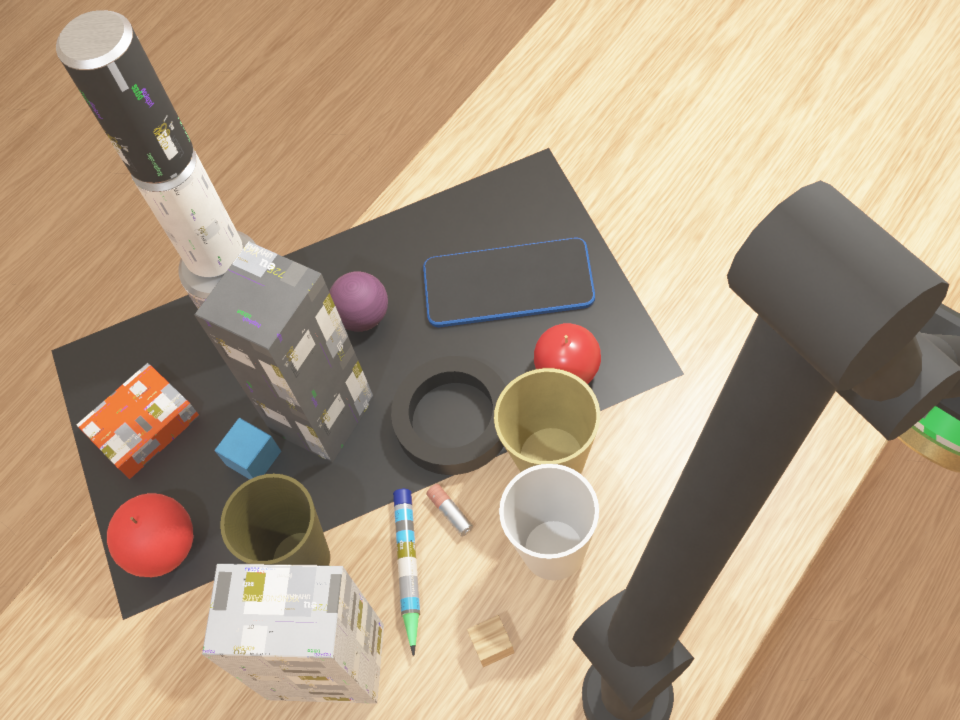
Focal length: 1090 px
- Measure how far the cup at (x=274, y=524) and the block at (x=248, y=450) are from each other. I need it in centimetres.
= 7.4
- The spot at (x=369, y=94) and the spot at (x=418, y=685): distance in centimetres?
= 161.0
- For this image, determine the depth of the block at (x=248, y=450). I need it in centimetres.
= 96.0
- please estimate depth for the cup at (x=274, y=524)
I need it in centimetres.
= 92.7
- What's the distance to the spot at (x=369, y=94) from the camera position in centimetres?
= 226.3
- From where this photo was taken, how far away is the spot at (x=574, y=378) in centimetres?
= 90.1
